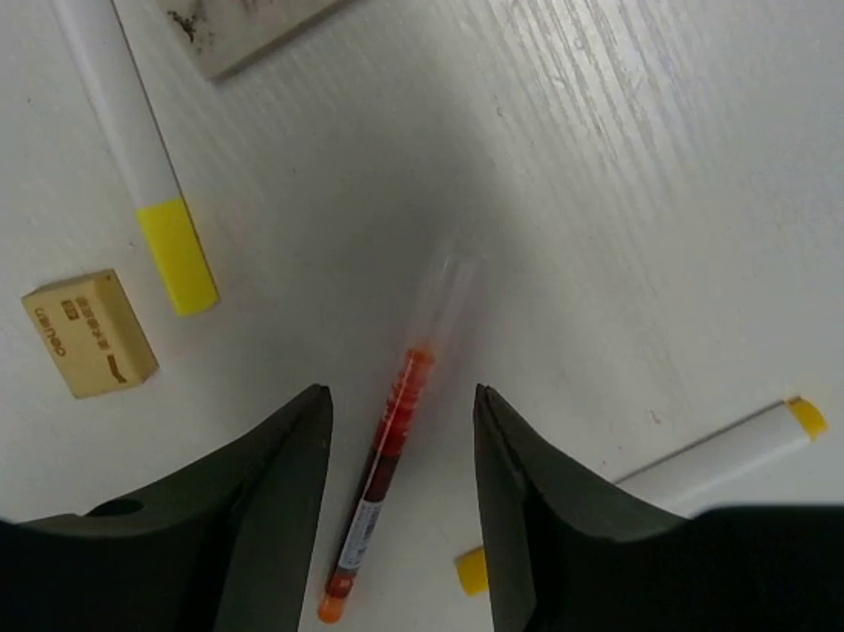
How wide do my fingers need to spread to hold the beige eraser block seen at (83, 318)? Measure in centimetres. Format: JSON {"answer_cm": 2.5}
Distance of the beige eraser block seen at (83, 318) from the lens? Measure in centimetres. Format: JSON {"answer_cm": 16.1}
